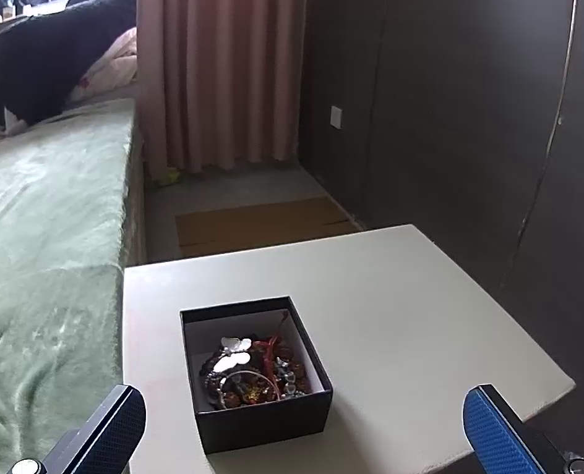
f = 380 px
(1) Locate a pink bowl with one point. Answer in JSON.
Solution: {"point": null}
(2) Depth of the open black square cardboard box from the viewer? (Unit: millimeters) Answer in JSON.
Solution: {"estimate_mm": 245}
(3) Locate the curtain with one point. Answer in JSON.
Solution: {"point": [225, 8]}
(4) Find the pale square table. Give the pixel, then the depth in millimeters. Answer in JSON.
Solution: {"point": [423, 316], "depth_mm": 413}
